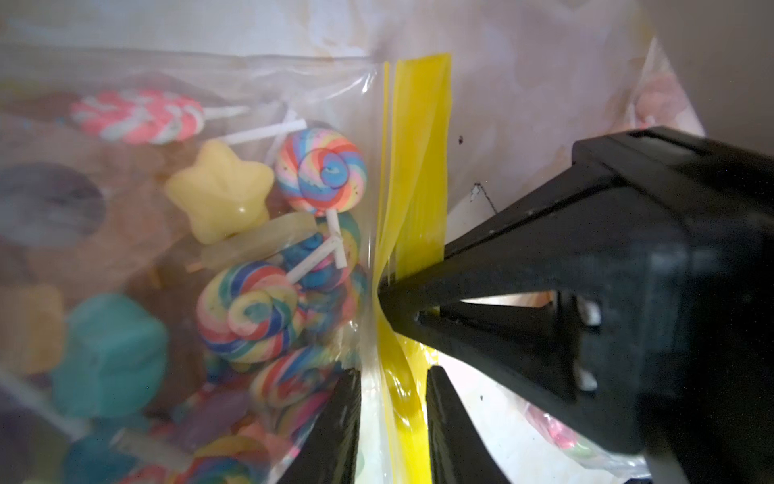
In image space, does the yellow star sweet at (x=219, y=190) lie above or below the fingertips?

The yellow star sweet at (x=219, y=190) appears above the fingertips in the image.

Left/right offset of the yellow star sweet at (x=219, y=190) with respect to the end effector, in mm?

For the yellow star sweet at (x=219, y=190): 42 mm left.

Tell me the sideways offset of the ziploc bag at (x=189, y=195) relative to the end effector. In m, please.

Roughly 0.05 m left.

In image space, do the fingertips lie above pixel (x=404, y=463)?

Yes.

